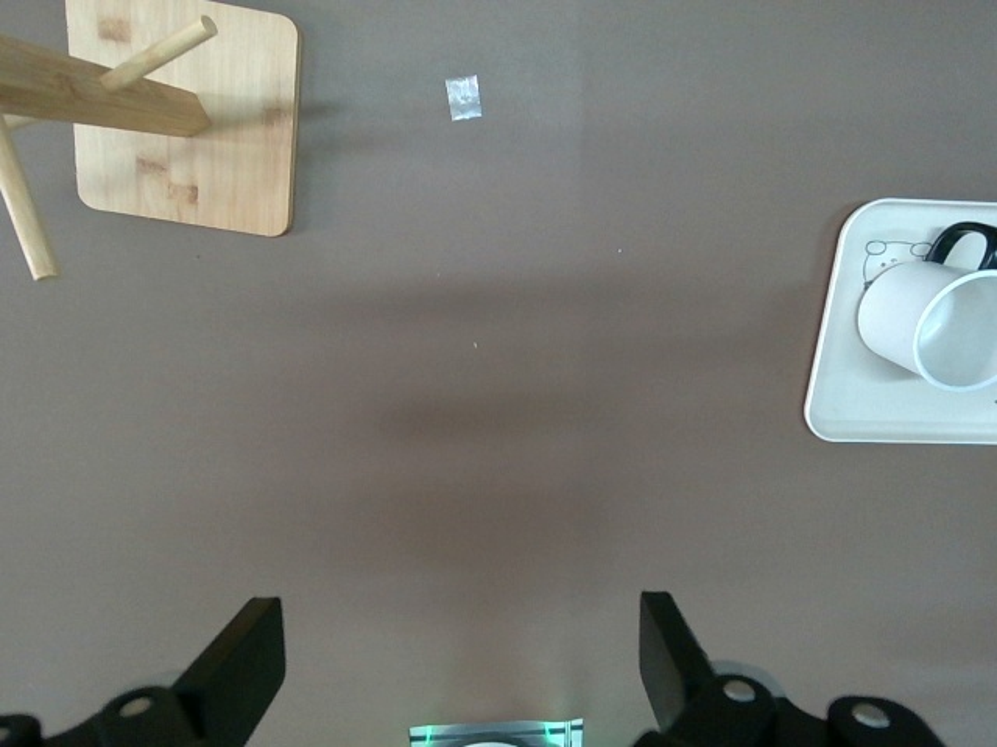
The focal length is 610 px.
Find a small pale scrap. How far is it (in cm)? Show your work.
Location: (461, 89)
Endpoints: (461, 78), (467, 118)
Apparent size = sqrt((467 - 461)^2 + (118 - 78)^2) = 40 px
Actual size: about 2.9 cm
Distance = focal length * actual size / apparent size = 610 * 2.9 / 40 = 44.2 cm
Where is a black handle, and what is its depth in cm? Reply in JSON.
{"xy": [951, 237], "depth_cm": 49.1}
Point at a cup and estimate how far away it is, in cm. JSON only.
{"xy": [926, 312], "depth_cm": 45.1}
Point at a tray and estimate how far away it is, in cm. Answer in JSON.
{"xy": [863, 397], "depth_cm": 55.4}
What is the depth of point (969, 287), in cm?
49.3
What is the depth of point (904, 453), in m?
0.578
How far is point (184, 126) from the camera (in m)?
0.422
